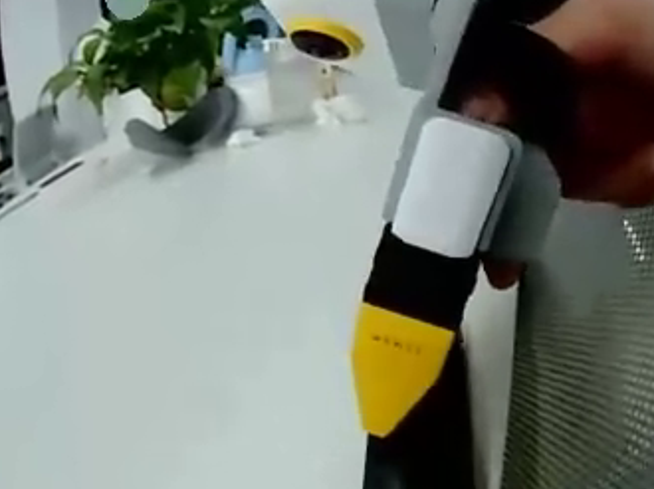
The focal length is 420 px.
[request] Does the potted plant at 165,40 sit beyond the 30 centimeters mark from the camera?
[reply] yes
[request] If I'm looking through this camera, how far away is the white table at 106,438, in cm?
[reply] 17.3 centimeters from the camera.
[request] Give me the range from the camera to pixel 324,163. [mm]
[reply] Close to 450 millimeters.
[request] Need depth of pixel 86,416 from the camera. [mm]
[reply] 188 millimeters or so.
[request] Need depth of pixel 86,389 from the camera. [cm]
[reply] It's roughly 20.6 centimeters from the lens.
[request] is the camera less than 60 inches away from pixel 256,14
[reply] yes
